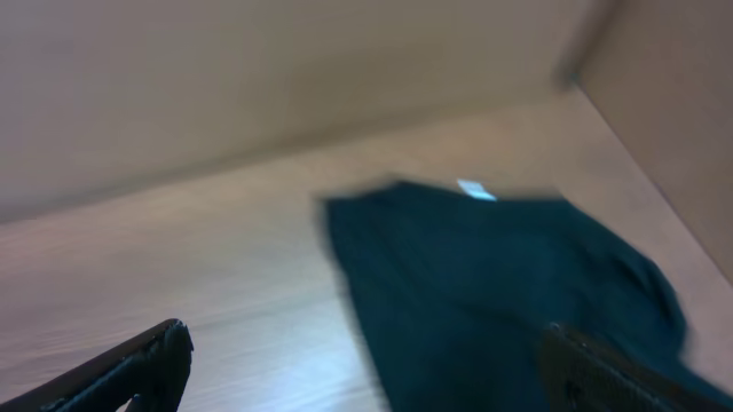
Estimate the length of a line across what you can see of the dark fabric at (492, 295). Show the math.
True size ≈ 30.3 cm
Edge pixels: (350, 297), (673, 294)
Apparent size = √((673 - 350)² + (297 - 294)²) = 323 px
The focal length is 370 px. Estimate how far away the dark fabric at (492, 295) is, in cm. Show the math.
Depth = focal length · true size / apparent size = 370 · 30.3 / 323 = 34.7 cm
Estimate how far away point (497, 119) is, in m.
0.45
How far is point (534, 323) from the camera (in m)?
0.34
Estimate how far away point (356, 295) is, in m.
0.35
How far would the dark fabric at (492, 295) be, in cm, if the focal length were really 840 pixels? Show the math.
Depth = focal length · true size / apparent size = 840 · 30.3 / 323 = 78.8 cm
